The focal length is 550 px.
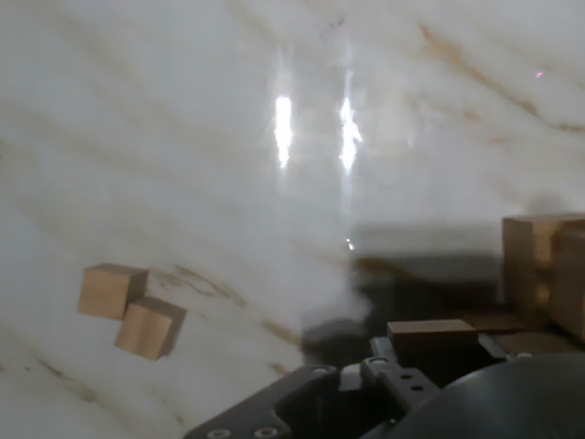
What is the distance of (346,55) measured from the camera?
0.361 meters

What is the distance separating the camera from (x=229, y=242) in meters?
0.378

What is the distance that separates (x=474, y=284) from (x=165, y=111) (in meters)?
0.237

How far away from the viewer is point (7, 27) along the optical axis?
1.266 ft

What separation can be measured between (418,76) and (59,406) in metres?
0.334

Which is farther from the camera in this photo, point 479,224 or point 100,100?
point 100,100

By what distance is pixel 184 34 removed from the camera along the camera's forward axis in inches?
14.68

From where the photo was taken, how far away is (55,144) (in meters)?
0.387

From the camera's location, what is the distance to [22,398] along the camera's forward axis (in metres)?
0.401

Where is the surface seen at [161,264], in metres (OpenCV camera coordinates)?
(-0.089, 0.030, 0.384)

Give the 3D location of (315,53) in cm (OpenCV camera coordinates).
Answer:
(1.5, -11.0, 36.4)

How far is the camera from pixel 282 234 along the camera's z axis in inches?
14.71

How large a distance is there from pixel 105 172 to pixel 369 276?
19.2 centimetres

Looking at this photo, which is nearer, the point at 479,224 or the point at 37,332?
the point at 479,224

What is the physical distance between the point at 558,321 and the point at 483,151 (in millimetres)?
125

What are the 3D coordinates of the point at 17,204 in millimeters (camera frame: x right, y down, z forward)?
(-186, -10, 392)

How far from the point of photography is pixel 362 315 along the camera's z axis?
37.1cm

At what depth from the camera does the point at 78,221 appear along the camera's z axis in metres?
0.389

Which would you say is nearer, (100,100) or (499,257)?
(499,257)

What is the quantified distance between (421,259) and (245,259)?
0.389ft

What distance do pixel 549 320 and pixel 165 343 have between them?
0.769 feet
